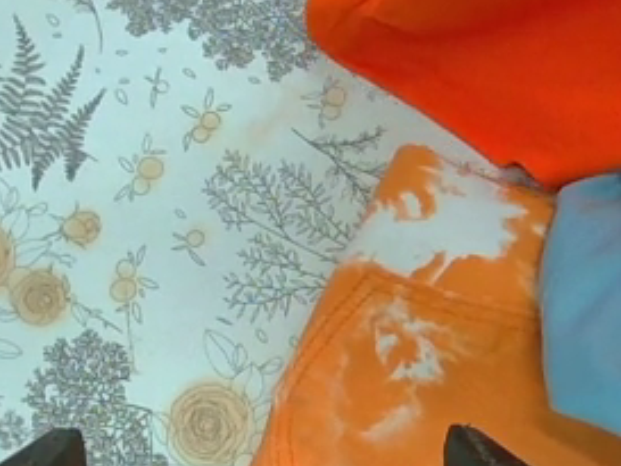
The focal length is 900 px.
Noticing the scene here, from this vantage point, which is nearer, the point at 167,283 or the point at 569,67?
the point at 569,67

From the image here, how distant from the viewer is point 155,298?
417 millimetres

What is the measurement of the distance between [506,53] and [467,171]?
0.049 meters

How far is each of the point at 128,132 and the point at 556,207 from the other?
207 millimetres

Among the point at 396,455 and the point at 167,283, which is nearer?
the point at 396,455

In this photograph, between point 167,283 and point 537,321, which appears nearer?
point 537,321

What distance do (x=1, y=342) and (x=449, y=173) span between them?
225mm

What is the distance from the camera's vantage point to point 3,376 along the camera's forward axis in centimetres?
41.8

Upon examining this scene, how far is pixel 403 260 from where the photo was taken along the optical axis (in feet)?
1.212

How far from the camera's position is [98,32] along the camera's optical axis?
1.508 ft

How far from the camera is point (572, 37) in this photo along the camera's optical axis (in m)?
0.337

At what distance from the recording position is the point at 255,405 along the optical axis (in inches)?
15.61

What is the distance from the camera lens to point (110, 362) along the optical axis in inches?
16.23

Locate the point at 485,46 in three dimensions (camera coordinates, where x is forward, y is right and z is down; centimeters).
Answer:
(35.3, 6.6, -7.0)

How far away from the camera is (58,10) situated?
18.39 inches

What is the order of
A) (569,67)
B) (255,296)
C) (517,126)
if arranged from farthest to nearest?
(255,296) → (517,126) → (569,67)

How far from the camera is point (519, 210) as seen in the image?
0.365m

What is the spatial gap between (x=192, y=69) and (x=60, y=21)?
0.255 ft

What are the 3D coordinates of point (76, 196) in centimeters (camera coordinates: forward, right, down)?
(43.8, -11.5, -1.7)

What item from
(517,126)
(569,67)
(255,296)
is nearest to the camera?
(569,67)

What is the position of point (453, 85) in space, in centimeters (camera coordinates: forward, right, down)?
(37.8, 5.8, -6.0)

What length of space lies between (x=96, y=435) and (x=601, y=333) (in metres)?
0.227
